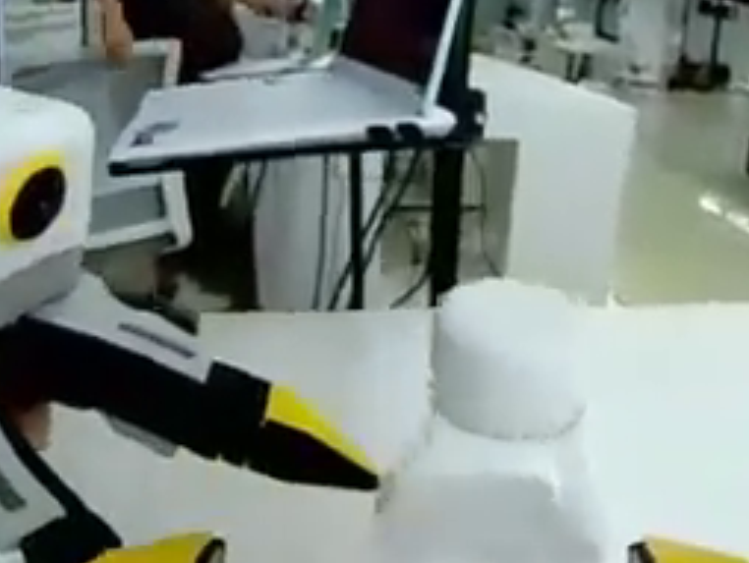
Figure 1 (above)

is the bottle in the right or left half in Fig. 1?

right

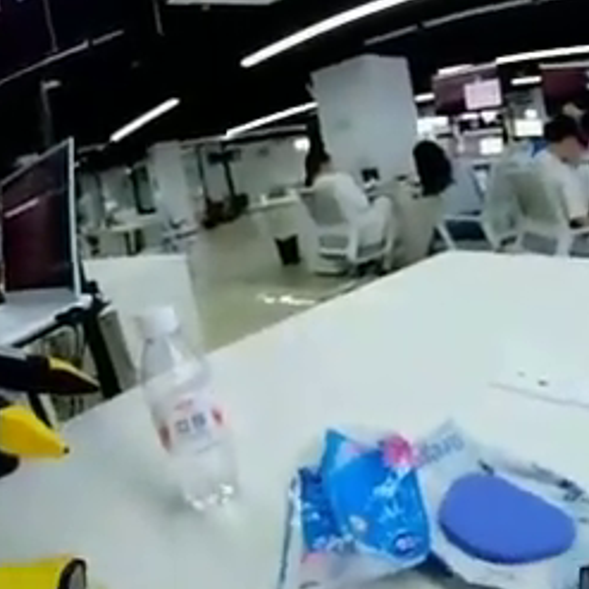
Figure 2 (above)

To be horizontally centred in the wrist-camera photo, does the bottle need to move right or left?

right

